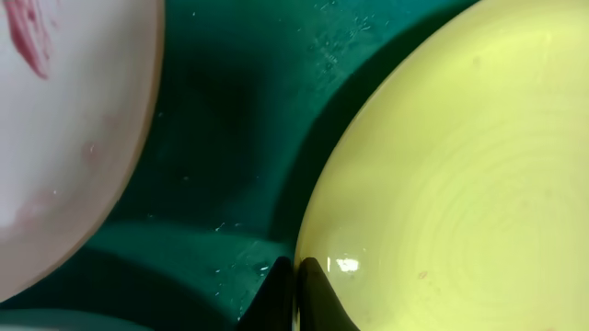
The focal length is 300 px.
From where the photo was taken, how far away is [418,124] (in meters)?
0.095

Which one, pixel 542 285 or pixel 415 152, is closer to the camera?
pixel 415 152

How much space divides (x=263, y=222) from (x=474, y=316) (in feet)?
0.324

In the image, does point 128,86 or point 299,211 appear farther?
point 299,211

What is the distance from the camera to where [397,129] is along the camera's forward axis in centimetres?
9.4

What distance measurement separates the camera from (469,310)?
4.84 inches

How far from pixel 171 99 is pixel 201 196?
0.032 m

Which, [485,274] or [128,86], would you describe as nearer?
[128,86]

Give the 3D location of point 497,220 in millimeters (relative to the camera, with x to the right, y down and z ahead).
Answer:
(76, 20, 112)

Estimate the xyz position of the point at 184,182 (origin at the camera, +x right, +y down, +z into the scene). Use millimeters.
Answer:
(-36, 5, 96)

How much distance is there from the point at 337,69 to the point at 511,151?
68 millimetres

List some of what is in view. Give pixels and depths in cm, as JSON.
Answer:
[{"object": "yellow-green plate", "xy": [460, 165], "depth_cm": 10.3}]

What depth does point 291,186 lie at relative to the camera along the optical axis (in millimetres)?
101

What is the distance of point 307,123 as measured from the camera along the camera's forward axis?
0.095 meters

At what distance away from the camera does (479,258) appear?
0.116 meters

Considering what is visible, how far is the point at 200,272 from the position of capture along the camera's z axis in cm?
10.6

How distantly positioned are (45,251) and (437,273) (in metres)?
0.134

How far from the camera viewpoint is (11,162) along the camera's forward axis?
8.6 centimetres
